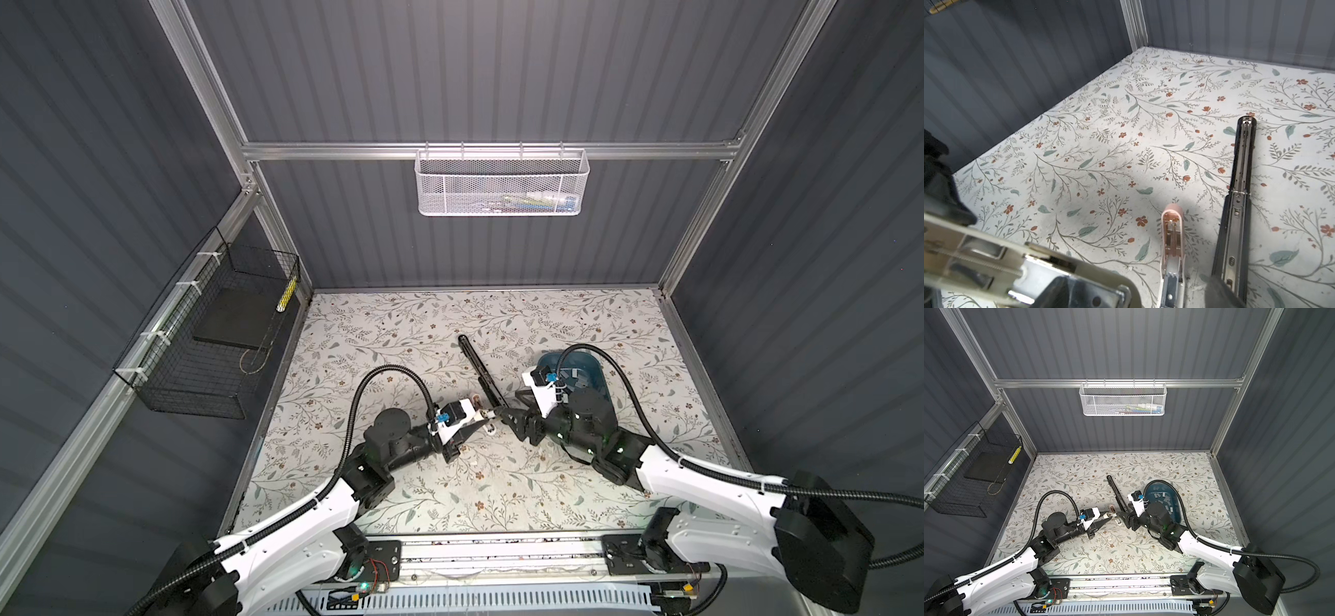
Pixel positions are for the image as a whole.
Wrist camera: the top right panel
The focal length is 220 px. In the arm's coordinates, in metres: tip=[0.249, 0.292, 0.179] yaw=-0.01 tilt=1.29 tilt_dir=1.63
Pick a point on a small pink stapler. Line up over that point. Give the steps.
Small pink stapler: pixel (1171, 264)
Spot straight below the gripper: (1142, 299)
Error right in the image: about 0.004 m
Error up in the image: about 0.071 m
Image right, in the arm's axes = (cos(yaw), sin(yaw)) = (cos(-0.01), sin(-0.01)) = (1.000, -0.010)
Image up, in the arm's axes = (-sin(yaw), cos(yaw)) = (0.010, 1.000)
Move = error right * image right + error up * image up = 0.004 * (1.000, -0.010) + 0.071 * (0.010, 1.000) = (0.005, 0.071) m
New position = tip + move = (0.249, 0.292) + (0.005, 0.071) = (0.254, 0.363) m
Length of the move = sqrt(0.005^2 + 0.071^2) = 0.071 m
Lined up before the move (within 0.02 m)? 0.071 >= 0.02, so no
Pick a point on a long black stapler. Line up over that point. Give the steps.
Long black stapler: pixel (1238, 193)
Spot straight below the gripper: (1142, 299)
Error right in the image: about 0.099 m
Error up in the image: about 0.138 m
Image right, in the arm's axes = (cos(yaw), sin(yaw)) = (cos(-0.01), sin(-0.01)) = (1.000, -0.010)
Image up, in the arm's axes = (-sin(yaw), cos(yaw)) = (0.010, 1.000)
Move = error right * image right + error up * image up = 0.099 * (1.000, -0.010) + 0.138 * (0.010, 1.000) = (0.100, 0.137) m
New position = tip + move = (0.249, 0.292) + (0.100, 0.137) = (0.349, 0.429) m
Length of the move = sqrt(0.100^2 + 0.137^2) = 0.170 m
Lined up before the move (within 0.02 m)? 0.170 >= 0.02, so no
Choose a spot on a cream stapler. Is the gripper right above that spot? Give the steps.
Cream stapler: pixel (972, 260)
Spot straight below the gripper: (1142, 299)
Error right in the image: about -0.064 m
Error up in the image: about 0.007 m
Image right, in the arm's axes = (cos(yaw), sin(yaw)) = (cos(-0.01), sin(-0.01)) = (1.000, -0.010)
Image up, in the arm's axes = (-sin(yaw), cos(yaw)) = (0.010, 1.000)
Move = error right * image right + error up * image up = -0.064 * (1.000, -0.010) + 0.007 * (0.010, 1.000) = (-0.064, 0.008) m
New position = tip + move = (0.249, 0.292) + (-0.064, 0.008) = (0.185, 0.300) m
Length of the move = sqrt((-0.064)^2 + 0.008^2) = 0.064 m
Lined up (within 0.02 m)? 0.064 >= 0.02, so no
